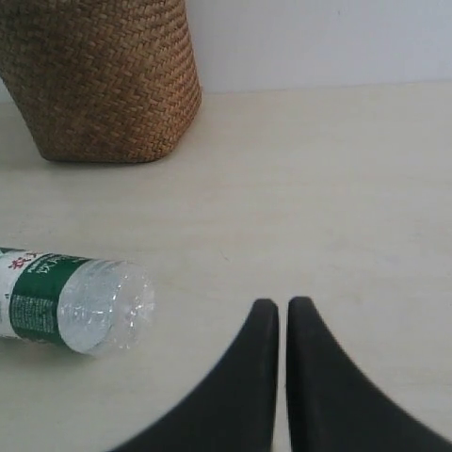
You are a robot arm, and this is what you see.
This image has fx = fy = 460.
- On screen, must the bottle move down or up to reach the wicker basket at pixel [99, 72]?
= up
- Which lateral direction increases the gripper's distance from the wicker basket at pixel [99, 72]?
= right
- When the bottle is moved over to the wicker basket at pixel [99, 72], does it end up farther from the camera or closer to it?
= farther
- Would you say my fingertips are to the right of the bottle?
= yes
